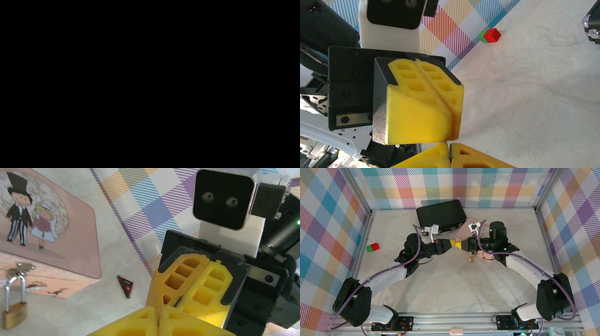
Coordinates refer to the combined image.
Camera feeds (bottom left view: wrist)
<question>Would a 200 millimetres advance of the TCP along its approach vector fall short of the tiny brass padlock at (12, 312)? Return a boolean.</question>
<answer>false</answer>
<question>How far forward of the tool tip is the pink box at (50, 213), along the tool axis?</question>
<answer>That'd be 0.230 metres.</answer>
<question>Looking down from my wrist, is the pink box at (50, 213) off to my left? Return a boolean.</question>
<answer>true</answer>
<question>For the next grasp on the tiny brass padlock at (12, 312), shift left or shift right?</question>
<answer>left</answer>
